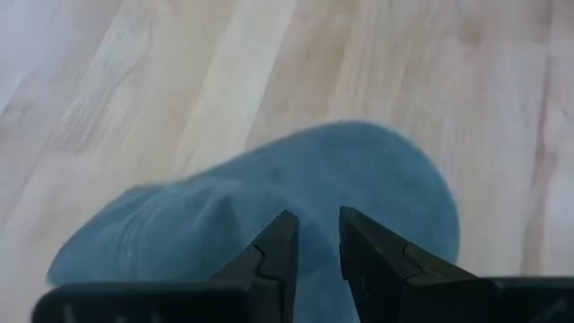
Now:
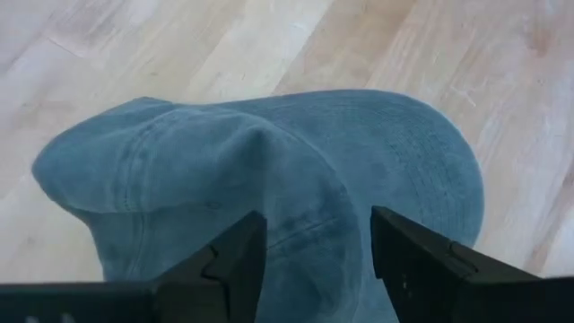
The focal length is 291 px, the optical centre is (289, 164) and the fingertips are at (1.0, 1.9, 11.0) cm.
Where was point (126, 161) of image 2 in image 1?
[120, 253]
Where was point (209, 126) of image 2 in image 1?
[184, 202]
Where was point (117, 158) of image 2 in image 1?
[113, 251]
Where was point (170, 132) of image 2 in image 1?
[153, 216]
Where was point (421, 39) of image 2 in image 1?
[364, 67]
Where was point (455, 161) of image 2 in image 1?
[413, 173]
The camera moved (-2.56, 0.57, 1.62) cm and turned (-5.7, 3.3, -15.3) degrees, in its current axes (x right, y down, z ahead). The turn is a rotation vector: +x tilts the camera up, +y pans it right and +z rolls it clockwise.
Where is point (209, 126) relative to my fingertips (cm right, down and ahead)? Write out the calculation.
Match in image 1: (184, 202)
Lens distortion: small
Without the rotation = (184, 202) rotated by (5.7, -3.3, 15.3) degrees = (163, 142)
Disparity in x = 163 − 209 = -46 px
Pixels from centre = 163 − 289 = -126 px
Depth = (focal length × move right − pixels from centre × move ahead) ÷ disparity = (291 × (-2.56) − (-126) × 1.62) ÷ (-46) = (-744.96 − (-204.12)) ÷ (-46) = -540.84 ÷ (-46) = 11.8 cm
Right of the camera = (x − centre x) × depth ÷ focal length = (209 − 289) × 11.8 ÷ 291 = -3.2 cm
Down from the camera = (y − centre y) × depth ÷ focal length = (126 − 164) × 11.8 ÷ 291 = -1.5 cm
From the fingertips = (right, down, depth) − fingertips = (-3.2, -1.5, 11.8) − (1.0, 1.9, 11.0) = (-4.2, -3.4, 0.8) cm
If I closed now, would that point be between the fingertips? no
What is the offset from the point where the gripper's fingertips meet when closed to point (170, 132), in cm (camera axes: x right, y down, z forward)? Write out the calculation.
Match in image 1: (153, 216)
Lens distortion: small
Without the rotation = (153, 216) rotated by (5.7, -3.3, 15.3) degrees = (128, 147)
Disparity in x = 128 − 170 = -42 px
Pixels from centre = 128 − 289 = -161 px
Depth = (focal length × move right − pixels from centre × move ahead) ÷ disparity = (291 × (-2.56) − (-161) × 1.62) ÷ (-42) = (-744.96 − (-260.82)) ÷ (-42) = -484.14 ÷ (-42) = 11.5 cm
Right of the camera = (x − centre x) × depth ÷ focal length = (170 − 289) × 11.5 ÷ 291 = -4.7 cm
Down from the camera = (y − centre y) × depth ÷ focal length = (132 − 164) × 11.5 ÷ 291 = -1.3 cm
From the fingertips = (right, down, depth) − fingertips = (-4.7, -1.3, 11.5) − (1.0, 1.9, 11.0) = (-5.7, -3.2, 0.5) cm
If I closed now, would that point be between the fingertips? no
